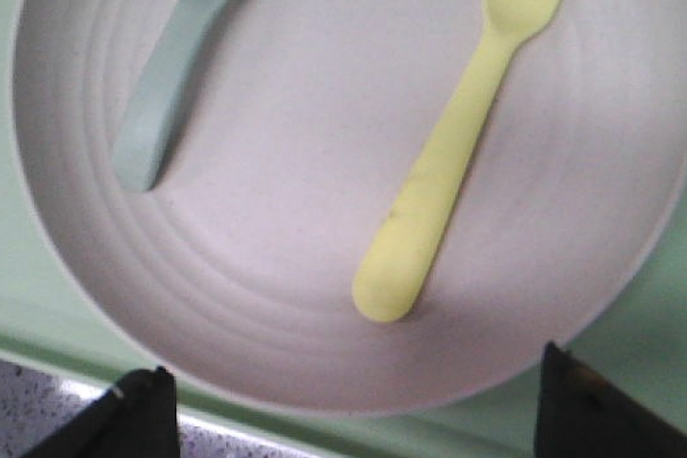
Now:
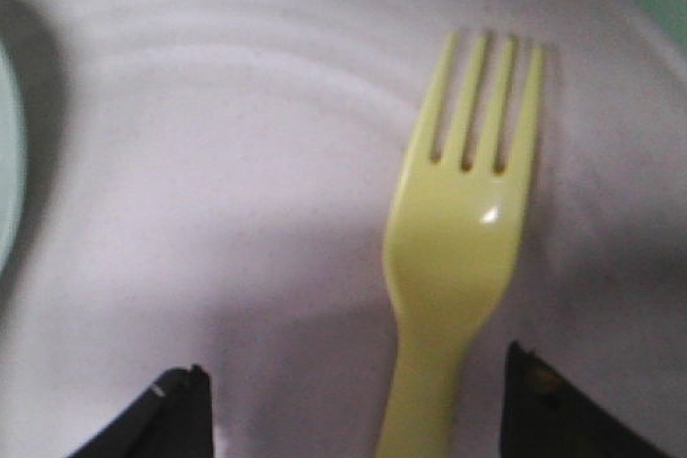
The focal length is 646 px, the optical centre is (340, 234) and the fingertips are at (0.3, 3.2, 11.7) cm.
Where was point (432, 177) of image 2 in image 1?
out of view
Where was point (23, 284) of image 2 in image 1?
out of view
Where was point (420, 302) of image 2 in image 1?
[497, 20]
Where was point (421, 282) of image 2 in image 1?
[501, 9]
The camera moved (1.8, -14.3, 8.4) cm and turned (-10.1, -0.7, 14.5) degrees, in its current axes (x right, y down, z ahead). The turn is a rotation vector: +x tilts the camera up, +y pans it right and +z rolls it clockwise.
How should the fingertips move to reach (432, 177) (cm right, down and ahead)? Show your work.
In image 1: out of view, so can't triangulate
Depth ≈ 12.4 cm
Right of the camera = (x - centre x) × depth / focal length = (432 - 340) × 12.4 / 646 = 1.8 cm
Down from the camera = (y - centre y) × depth / focal length = (177 - 234) × 12.4 / 646 = -1.1 cm
Offset = (right, down, depth) - fingertips = (1.8, -1.1, 12.4) - (0.3, 3.2, 11.7) = (1.5, -4.3, 0.7) cm
Between the fingers? no
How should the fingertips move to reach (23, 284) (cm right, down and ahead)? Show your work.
In image 1: out of view, so can't triangulate
Depth ≈ 14.3 cm
Right of the camera = (x - centre x) × depth / focal length = (23 - 340) × 14.3 / 646 = -7.0 cm
Down from the camera = (y - centre y) × depth / focal length = (284 - 234) × 14.3 / 646 = 1.1 cm
Offset = (right, down, depth) - fingertips = (-7.0, 1.1, 14.3) - (0.3, 3.2, 11.7) = (-7.3, -2.1, 2.6) cm
Between the fingers? no
